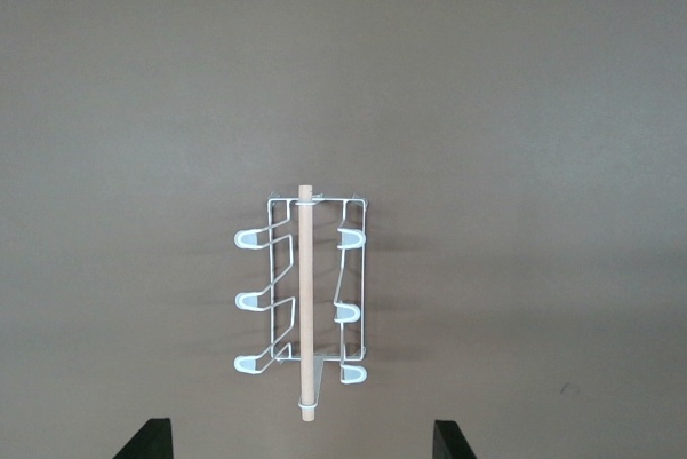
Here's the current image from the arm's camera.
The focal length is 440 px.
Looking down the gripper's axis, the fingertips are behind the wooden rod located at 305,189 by 0.283 m.
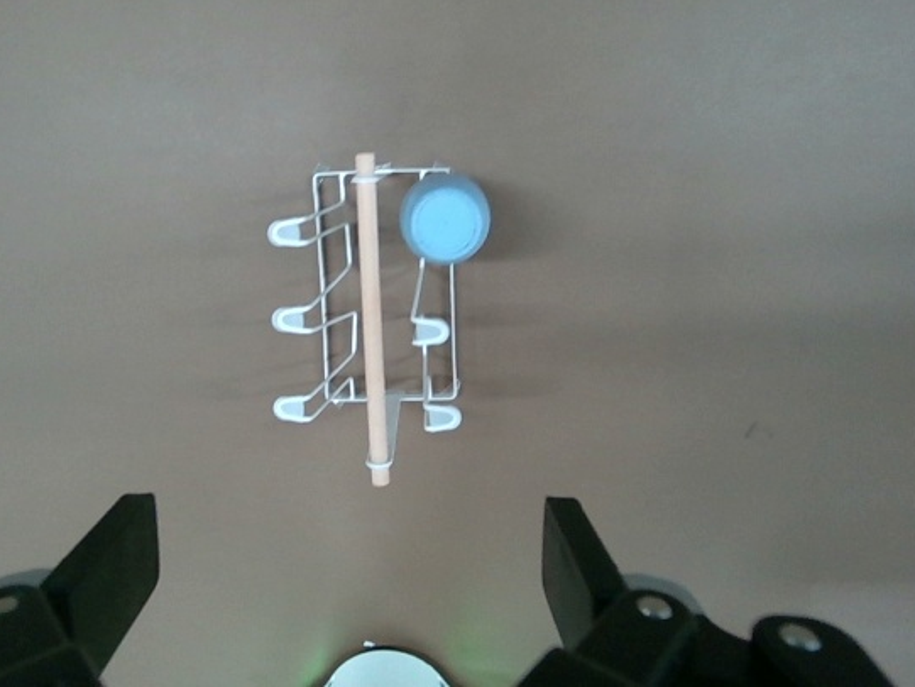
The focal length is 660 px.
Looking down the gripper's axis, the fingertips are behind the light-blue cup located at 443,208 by 0.320 m.
